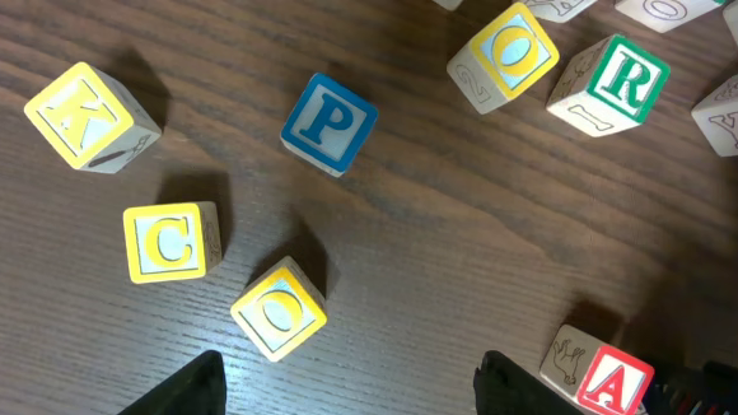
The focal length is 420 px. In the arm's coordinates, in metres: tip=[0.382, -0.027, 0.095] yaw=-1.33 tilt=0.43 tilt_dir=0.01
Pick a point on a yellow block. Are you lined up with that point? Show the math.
Yellow block: pixel (278, 313)
Where the gripper would land: (325, 298)
Error right in the picture: about -0.019 m
Error up in the picture: about -0.003 m
Picture right, in the arm's axes = (cos(yaw), sin(yaw)) = (cos(-1.33), sin(-1.33)) = (0.238, -0.971)
Picture up, in the arm's axes = (-sin(yaw), cos(yaw)) = (0.971, 0.238)
Move = error right * picture right + error up * picture up = -0.019 * (0.238, -0.971) + (-0.003) * (0.971, 0.238) = (-0.007, 0.018) m
Target = tip + move = (0.382, -0.027) + (-0.007, 0.018) = (0.375, -0.009) m
Distance to move = sqrt((-0.007)^2 + 0.018^2) = 0.019 m
Lined up (within 0.02 m)? 0.019 < 0.02, so yes
